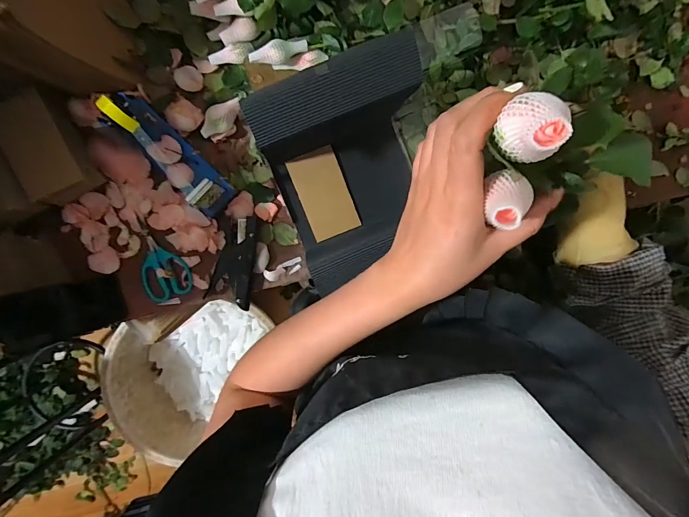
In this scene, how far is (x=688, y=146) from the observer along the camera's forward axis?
0.63 m

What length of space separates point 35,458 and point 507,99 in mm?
1864

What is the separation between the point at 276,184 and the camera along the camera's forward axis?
565mm

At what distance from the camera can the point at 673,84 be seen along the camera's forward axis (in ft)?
2.04

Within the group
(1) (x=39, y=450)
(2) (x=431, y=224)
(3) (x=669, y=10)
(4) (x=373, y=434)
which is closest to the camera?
(4) (x=373, y=434)

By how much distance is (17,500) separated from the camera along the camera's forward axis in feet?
4.31

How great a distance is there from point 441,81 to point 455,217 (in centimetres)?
47.4

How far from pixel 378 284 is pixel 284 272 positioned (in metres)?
0.34

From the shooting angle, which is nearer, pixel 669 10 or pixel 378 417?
pixel 378 417

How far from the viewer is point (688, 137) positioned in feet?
2.07

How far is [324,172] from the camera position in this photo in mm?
556

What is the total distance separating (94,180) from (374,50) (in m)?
0.46

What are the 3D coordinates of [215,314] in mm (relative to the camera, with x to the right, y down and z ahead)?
(-457, 200, 1220)

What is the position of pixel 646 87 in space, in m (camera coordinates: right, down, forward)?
(0.547, -0.310, 0.620)

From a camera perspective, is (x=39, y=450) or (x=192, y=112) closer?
(x=192, y=112)

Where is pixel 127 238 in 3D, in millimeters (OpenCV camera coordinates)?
(-355, -33, 562)

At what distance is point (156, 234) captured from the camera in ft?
1.86

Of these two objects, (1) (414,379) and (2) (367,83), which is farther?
(2) (367,83)

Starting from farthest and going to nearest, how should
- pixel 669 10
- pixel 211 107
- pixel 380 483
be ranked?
pixel 669 10 > pixel 211 107 > pixel 380 483

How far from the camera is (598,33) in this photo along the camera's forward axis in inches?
22.23

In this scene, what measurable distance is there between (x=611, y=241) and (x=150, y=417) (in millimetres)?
1355

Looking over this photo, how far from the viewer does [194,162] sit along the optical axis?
0.53 meters

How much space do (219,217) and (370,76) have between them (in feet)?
1.06
